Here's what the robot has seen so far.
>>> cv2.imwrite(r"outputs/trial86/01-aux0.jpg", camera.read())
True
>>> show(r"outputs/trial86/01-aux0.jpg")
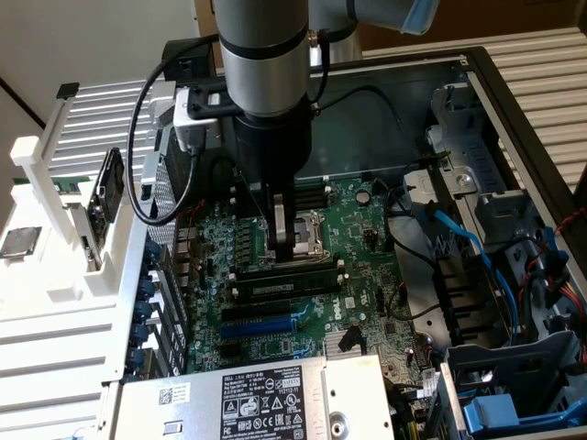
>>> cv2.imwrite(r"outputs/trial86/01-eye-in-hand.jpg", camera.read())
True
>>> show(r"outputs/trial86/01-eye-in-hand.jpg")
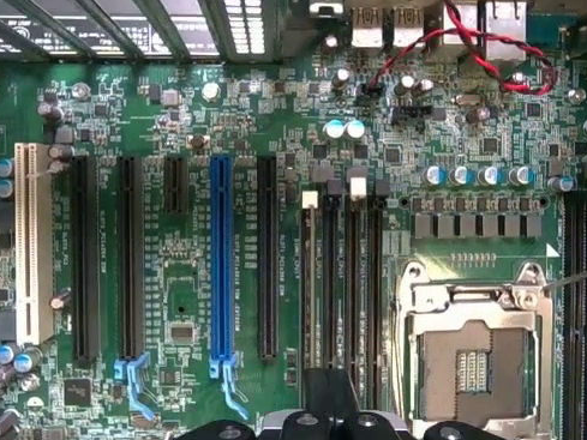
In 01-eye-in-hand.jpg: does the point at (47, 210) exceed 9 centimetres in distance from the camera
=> yes
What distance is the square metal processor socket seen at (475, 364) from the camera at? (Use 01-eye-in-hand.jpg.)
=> approximately 22.4 centimetres
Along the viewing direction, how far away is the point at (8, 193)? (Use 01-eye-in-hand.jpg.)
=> approximately 20.5 centimetres
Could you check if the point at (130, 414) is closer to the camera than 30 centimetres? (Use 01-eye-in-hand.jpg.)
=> yes
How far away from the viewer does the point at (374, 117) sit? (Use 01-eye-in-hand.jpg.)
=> approximately 21.8 centimetres
